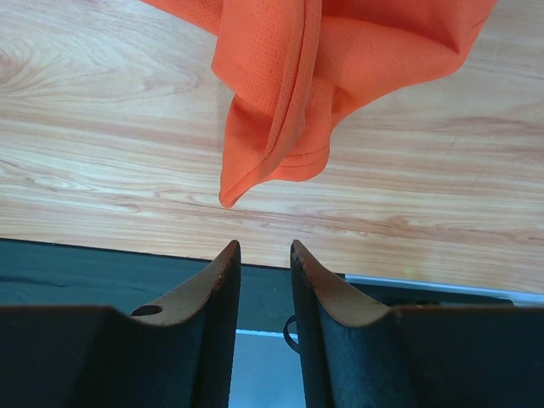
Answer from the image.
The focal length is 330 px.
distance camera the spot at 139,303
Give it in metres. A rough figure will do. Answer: Along the camera's viewing axis, the spot at 139,303 is 0.34 m out.
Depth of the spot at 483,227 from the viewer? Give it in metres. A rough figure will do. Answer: The distance from the camera to the spot at 483,227 is 0.25 m.
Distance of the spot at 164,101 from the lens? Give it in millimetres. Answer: The distance from the camera to the spot at 164,101 is 191 mm.
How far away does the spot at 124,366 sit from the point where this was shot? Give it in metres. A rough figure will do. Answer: The depth of the spot at 124,366 is 0.04 m.
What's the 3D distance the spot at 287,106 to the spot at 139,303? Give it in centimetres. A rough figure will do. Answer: The direct distance between the spot at 287,106 and the spot at 139,303 works out to 30 cm.
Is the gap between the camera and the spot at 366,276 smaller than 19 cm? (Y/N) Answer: N.
